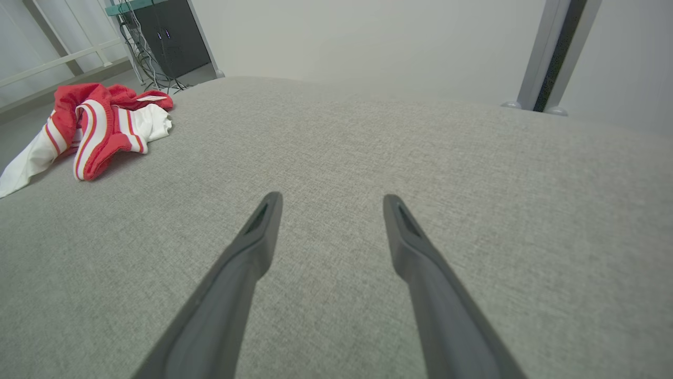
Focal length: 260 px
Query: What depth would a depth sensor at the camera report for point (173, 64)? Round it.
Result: 175 cm
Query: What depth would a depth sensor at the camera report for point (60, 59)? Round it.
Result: 193 cm
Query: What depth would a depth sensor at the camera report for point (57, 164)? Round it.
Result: 31 cm
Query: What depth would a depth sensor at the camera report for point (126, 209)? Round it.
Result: 21 cm
